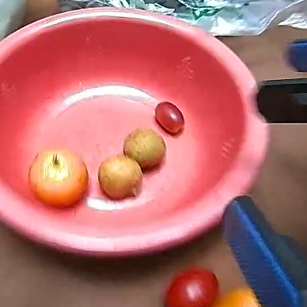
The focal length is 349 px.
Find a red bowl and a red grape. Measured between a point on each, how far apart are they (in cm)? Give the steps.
Red bowl: pixel (23, 84), depth: about 25.6 cm
Red grape: pixel (169, 118), depth: about 25.6 cm
Gap in the image plane: about 11.2 cm
Depth gap = 25.6 - 25.6 = 0.0 cm
Distance = sqrt(gap in the image plane^2 + depth gap^2) = sqrt(11.2^2 + 0.0^2) = 11.2 cm
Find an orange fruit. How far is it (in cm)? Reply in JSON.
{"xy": [57, 178], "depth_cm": 20.5}
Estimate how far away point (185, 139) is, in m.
0.26
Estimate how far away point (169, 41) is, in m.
0.27
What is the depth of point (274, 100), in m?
0.14
